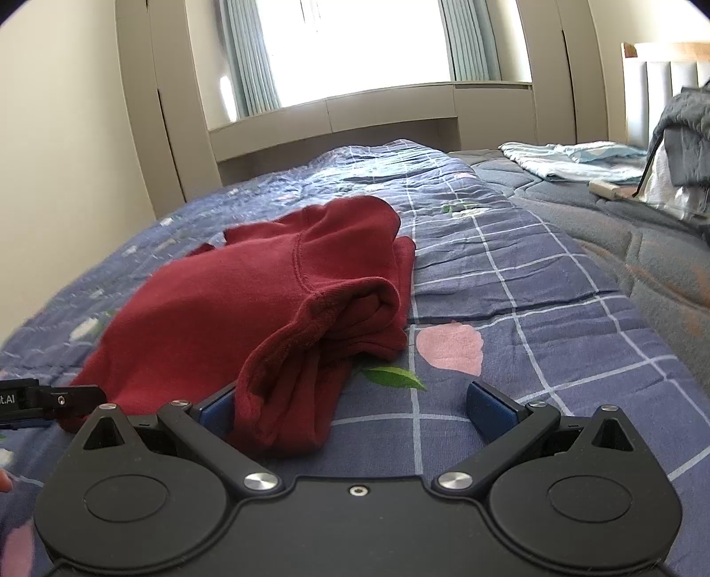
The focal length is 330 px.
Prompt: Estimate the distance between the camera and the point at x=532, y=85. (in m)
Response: Around 1.33 m.

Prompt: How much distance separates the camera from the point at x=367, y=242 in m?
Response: Around 0.23 m.

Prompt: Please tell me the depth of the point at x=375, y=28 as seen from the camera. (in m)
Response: Around 1.60 m.

